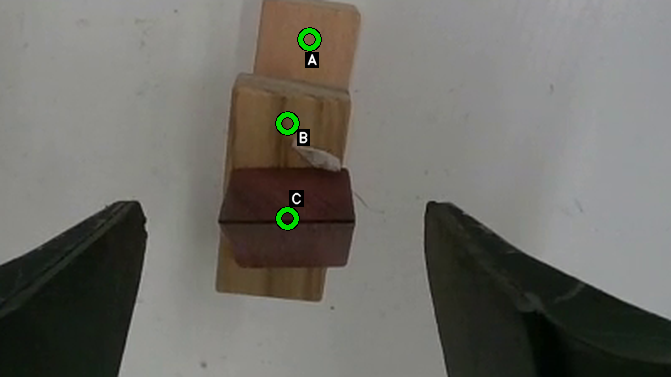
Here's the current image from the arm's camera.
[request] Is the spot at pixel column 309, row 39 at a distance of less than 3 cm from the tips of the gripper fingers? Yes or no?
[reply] no
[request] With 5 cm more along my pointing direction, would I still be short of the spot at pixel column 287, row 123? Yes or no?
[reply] no
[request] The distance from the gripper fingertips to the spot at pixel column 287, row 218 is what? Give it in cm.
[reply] 0.2 cm
